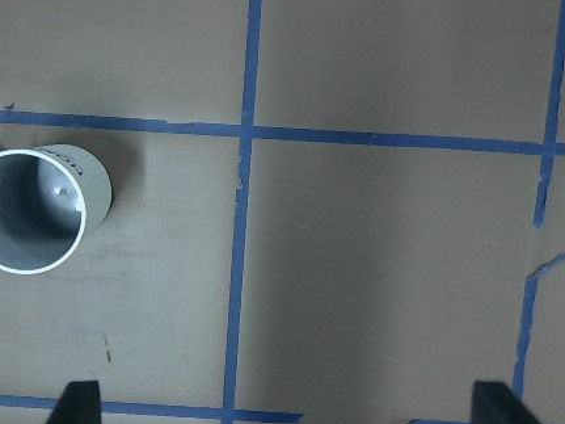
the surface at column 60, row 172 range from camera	47.7 centimeters
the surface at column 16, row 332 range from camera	49.8 centimeters
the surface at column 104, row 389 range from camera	51.1 centimeters
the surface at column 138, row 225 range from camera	48.8 centimeters
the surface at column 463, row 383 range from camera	53.1 centimeters
